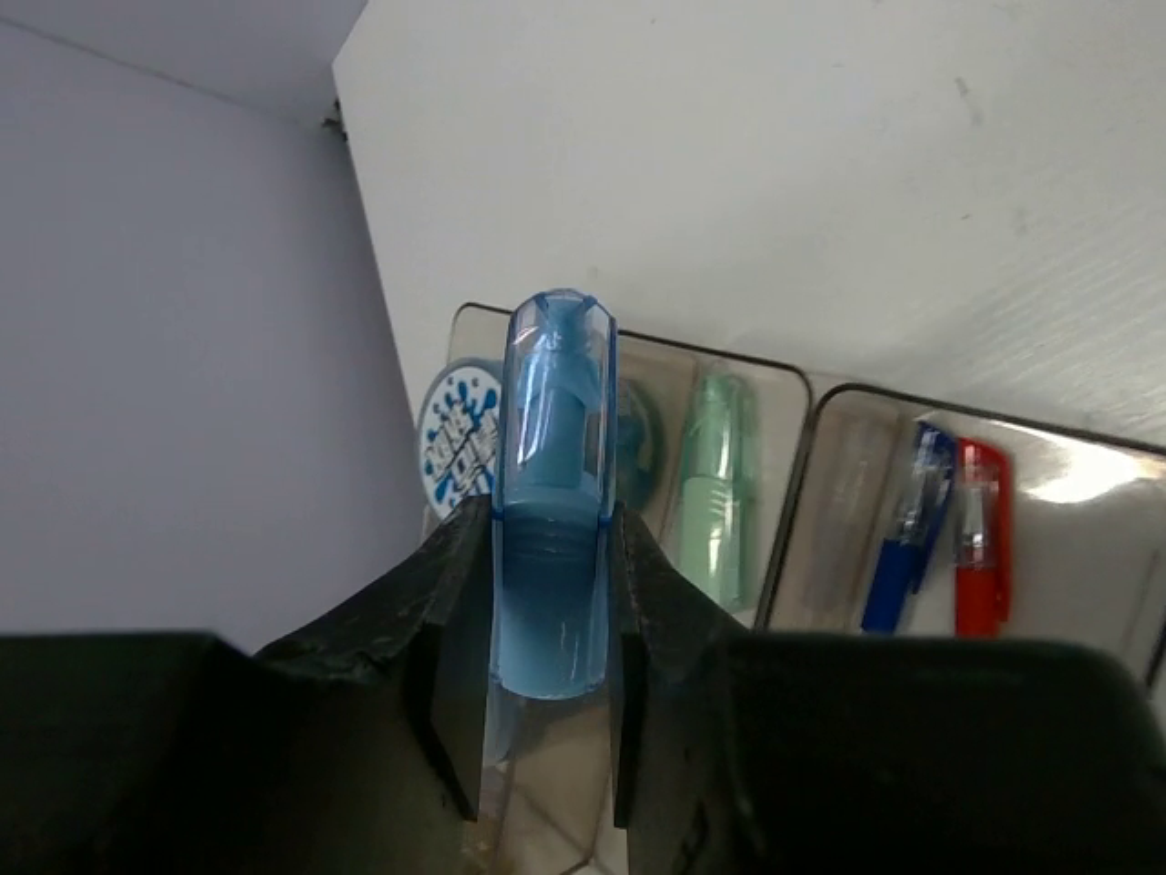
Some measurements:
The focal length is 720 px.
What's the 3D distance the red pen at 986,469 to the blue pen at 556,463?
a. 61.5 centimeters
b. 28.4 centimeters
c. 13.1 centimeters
c. 13.1 centimeters
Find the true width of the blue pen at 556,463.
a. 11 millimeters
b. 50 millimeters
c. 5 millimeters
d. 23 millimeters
d. 23 millimeters
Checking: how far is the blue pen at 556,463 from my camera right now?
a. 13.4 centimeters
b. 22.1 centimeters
a. 13.4 centimeters
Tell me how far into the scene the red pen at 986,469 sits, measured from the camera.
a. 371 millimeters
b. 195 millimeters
b. 195 millimeters
